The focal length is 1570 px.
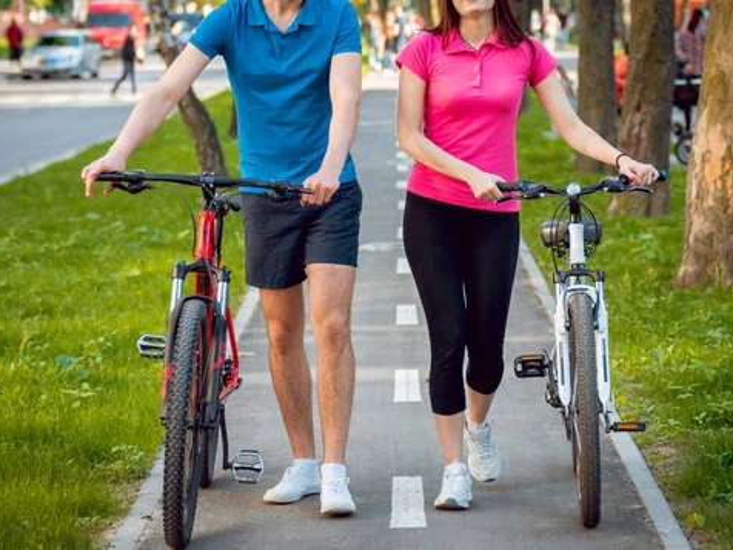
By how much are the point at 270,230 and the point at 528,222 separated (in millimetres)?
9747

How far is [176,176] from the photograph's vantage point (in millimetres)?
4952

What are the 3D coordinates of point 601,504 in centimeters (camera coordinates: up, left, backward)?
(-84, -86, -570)

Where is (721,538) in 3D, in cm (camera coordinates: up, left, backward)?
(-87, -117, -515)

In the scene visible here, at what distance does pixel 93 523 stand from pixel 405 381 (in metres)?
2.96

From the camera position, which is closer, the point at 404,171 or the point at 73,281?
the point at 73,281

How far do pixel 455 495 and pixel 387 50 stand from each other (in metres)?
53.0

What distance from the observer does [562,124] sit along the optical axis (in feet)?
18.7

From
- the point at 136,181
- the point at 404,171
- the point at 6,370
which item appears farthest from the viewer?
the point at 404,171

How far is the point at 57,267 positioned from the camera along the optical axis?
12.7 m

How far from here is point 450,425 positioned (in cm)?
580

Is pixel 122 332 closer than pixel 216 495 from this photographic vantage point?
No

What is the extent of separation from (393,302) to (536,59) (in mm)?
5262

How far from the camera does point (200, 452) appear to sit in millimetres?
5256

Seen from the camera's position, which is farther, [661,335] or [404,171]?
[404,171]

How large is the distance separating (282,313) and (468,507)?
0.99 metres

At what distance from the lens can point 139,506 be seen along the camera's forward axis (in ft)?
19.0

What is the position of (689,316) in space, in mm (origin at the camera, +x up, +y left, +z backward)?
(-251, -1950, -9430)

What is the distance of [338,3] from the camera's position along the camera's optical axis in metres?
5.45

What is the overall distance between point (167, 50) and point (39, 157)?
17.2 ft

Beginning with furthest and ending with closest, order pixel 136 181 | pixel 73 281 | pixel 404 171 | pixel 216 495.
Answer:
pixel 404 171 → pixel 73 281 → pixel 216 495 → pixel 136 181

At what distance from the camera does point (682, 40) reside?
80.1 ft

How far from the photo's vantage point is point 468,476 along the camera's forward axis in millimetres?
5776
